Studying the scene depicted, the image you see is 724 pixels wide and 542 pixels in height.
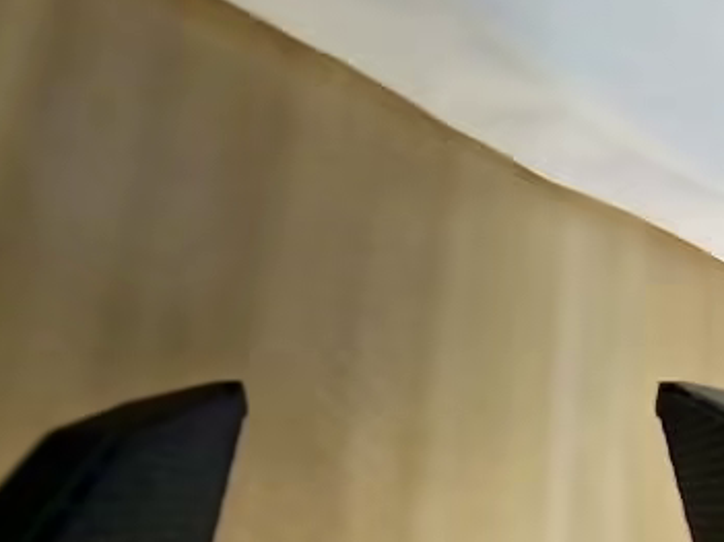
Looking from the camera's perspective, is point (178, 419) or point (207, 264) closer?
point (178, 419)

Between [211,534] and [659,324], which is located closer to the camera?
[211,534]

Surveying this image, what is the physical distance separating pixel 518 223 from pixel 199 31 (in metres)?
0.09

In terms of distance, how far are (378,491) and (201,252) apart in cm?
6.3

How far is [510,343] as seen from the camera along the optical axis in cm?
15.5

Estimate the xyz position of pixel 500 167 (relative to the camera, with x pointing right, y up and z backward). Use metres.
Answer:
(0.035, 0.026, -0.162)

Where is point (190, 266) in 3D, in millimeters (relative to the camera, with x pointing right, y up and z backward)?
(-33, 0, -124)

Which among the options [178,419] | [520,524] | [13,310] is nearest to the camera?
[178,419]

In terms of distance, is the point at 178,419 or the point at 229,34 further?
the point at 229,34

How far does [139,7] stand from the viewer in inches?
5.04

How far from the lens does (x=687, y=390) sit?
0.09 meters

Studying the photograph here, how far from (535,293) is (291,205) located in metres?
0.07

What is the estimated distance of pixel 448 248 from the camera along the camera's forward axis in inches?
6.00

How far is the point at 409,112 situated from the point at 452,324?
0.05 meters

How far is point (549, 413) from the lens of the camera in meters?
0.15

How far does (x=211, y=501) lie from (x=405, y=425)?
6.0cm

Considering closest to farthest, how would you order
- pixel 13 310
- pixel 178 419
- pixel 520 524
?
pixel 178 419 → pixel 13 310 → pixel 520 524

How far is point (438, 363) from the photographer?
0.15 m

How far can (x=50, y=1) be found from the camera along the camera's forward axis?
4.76 inches

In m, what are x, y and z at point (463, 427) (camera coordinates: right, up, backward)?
(0.024, -0.037, -0.145)

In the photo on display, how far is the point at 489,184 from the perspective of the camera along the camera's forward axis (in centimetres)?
16.0

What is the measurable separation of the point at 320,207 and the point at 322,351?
0.03m

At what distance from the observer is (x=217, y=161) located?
0.13m
